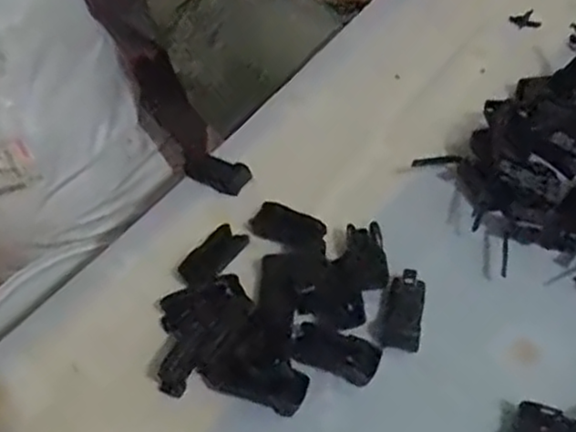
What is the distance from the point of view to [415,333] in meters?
0.39

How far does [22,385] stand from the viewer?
37.8cm

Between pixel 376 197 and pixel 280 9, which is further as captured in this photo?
pixel 280 9

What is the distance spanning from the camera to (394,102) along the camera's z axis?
0.54 m

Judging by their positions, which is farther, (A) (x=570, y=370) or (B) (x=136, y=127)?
(B) (x=136, y=127)

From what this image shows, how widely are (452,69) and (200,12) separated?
41.2 centimetres

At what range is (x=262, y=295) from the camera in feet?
1.33

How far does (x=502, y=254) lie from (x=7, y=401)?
0.949 feet

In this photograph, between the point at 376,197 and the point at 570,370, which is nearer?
the point at 570,370

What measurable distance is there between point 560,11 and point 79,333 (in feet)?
1.59

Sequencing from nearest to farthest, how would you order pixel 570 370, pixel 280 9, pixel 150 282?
1. pixel 570 370
2. pixel 150 282
3. pixel 280 9

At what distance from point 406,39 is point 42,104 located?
0.53 metres

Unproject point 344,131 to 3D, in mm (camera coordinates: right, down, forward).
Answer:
(41, -61, 511)

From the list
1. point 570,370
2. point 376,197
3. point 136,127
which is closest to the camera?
point 570,370

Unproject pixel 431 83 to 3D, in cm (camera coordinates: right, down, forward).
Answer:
(11.2, -10.4, 55.0)

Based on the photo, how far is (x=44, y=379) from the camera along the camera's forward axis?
1.249 feet

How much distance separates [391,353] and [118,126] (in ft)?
2.52

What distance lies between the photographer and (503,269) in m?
0.42

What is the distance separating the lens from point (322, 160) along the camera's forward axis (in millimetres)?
492

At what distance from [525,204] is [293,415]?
0.20 meters

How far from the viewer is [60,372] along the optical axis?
384 millimetres

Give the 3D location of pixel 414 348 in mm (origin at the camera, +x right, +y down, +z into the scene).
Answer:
(69, 72, 385)

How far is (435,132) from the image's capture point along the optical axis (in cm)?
51.0
